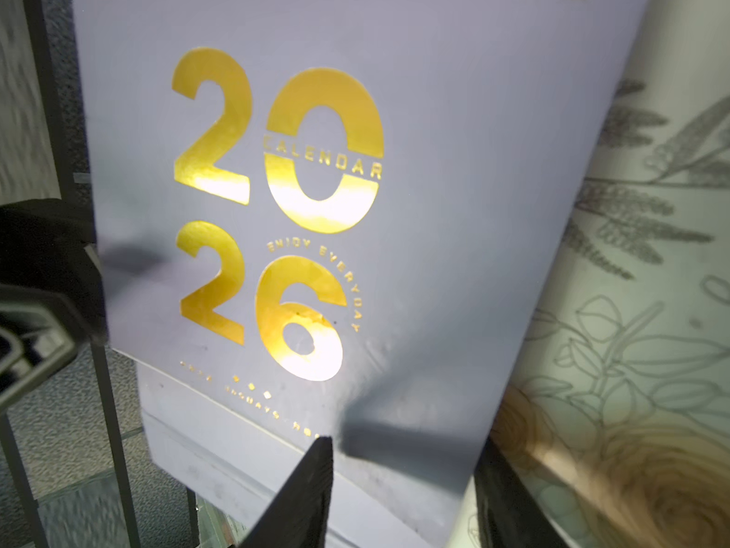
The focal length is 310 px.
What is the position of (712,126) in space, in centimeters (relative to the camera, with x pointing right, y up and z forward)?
(6.1, 2.4, 4.8)

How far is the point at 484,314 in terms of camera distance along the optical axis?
75 mm

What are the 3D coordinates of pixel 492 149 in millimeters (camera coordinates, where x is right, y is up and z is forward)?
(27, 24, 63)

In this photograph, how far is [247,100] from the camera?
88 millimetres

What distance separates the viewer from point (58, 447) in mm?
478

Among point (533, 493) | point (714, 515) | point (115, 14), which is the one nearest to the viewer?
point (714, 515)

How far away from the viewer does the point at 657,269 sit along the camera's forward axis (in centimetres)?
5.6

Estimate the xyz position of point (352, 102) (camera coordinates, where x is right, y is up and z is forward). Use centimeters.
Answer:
(-0.2, 3.7, 7.3)

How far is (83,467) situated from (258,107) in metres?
0.646

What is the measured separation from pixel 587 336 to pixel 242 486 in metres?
0.159

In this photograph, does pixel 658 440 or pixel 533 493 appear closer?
pixel 658 440

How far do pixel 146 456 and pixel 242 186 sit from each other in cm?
63.9

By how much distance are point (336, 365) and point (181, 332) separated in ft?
0.233

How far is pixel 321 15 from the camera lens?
0.073 meters

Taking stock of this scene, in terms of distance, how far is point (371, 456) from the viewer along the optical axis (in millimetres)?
104

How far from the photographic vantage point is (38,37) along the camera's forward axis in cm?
36.2

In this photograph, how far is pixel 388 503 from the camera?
107mm

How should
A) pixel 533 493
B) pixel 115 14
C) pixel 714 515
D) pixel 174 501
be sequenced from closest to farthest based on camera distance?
pixel 714 515
pixel 533 493
pixel 115 14
pixel 174 501

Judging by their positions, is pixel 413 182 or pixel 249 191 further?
pixel 249 191

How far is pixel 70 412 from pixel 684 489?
2.107 feet

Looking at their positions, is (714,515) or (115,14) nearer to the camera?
(714,515)

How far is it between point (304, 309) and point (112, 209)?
90mm

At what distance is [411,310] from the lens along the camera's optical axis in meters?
0.082
